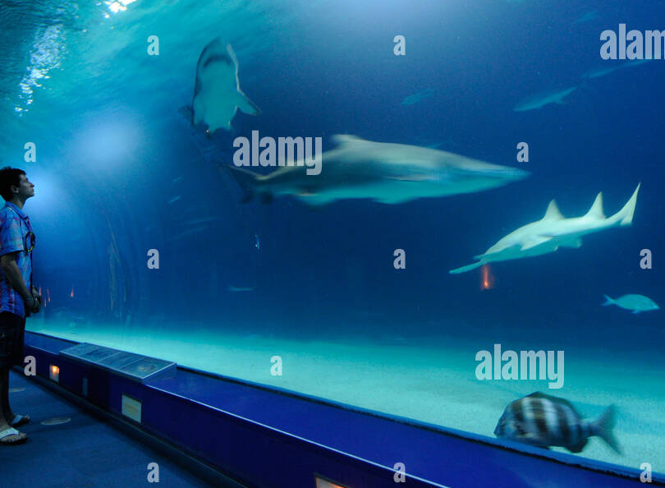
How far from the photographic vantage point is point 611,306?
1342 inches

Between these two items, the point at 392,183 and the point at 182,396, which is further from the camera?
the point at 392,183

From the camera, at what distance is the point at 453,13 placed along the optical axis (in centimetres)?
2136

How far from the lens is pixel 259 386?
4097 millimetres

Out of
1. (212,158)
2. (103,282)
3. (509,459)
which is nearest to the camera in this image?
(509,459)

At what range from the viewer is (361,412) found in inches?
130

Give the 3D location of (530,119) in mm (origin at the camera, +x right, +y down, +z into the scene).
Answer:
(19520, -12715, 48222)

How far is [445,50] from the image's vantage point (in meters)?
29.2

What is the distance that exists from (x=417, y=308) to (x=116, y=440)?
42937mm

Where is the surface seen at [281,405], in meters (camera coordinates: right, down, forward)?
(-0.39, 1.13, 3.45)

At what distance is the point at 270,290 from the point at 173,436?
40.2 metres

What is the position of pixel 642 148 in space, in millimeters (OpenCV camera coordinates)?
(26563, -8620, 43331)

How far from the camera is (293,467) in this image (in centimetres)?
265

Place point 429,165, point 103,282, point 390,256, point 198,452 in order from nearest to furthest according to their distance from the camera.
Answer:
point 198,452
point 429,165
point 103,282
point 390,256

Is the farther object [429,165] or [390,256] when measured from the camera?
[390,256]

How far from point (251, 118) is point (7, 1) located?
48.7ft

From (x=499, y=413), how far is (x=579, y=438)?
107 inches

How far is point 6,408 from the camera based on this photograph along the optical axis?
3.75 metres

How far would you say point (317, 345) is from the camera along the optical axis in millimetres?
22315

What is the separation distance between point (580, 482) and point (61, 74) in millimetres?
11729

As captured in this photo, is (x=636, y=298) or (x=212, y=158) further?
(x=212, y=158)

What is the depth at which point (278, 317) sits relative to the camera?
131ft

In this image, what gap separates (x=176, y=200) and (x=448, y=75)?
2496 centimetres
